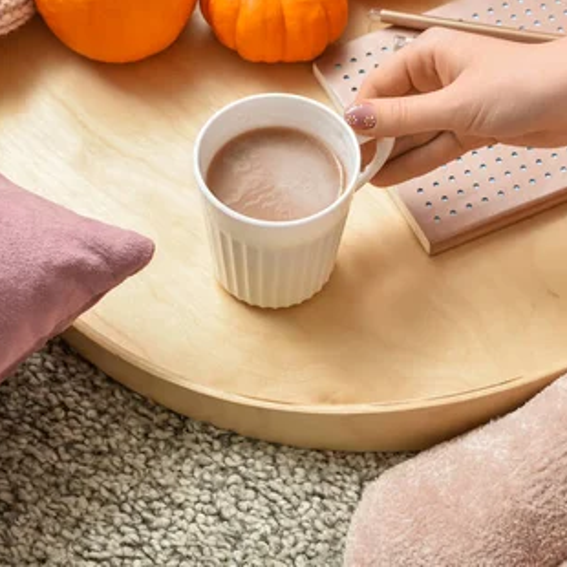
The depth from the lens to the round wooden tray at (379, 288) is 975 mm.
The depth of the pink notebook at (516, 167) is 994 mm.
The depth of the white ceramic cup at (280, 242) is 890 mm.
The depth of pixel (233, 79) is 1036 mm.
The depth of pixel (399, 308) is 969 mm.
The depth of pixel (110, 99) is 1027 mm.
